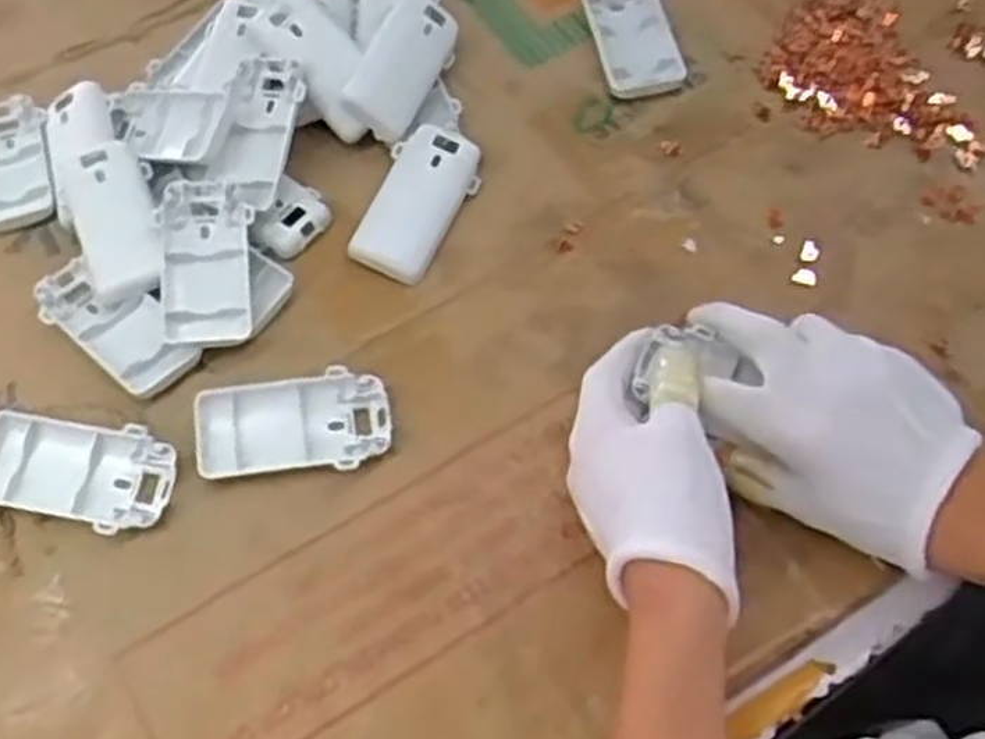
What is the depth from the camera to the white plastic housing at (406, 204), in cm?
60.8
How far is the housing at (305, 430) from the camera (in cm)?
54.1
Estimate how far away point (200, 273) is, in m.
0.571
